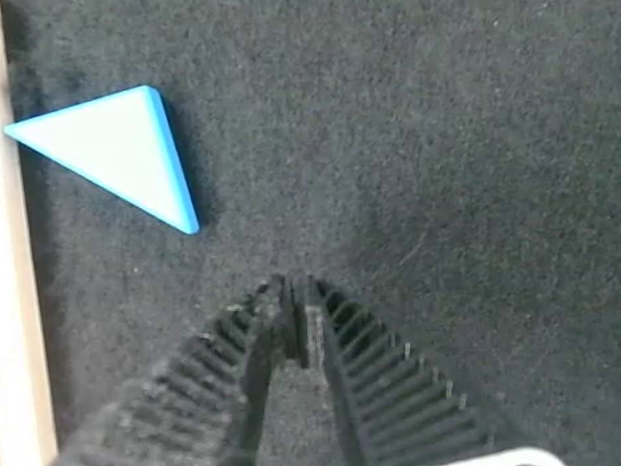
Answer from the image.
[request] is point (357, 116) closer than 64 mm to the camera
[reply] No.
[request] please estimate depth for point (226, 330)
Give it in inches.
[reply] ~4.3 in.
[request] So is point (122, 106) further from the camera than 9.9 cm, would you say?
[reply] Yes.
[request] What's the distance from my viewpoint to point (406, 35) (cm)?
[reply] ~13.7 cm.
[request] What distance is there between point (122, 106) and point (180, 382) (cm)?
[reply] ~6.8 cm.
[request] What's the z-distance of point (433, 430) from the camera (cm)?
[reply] ~8.8 cm.
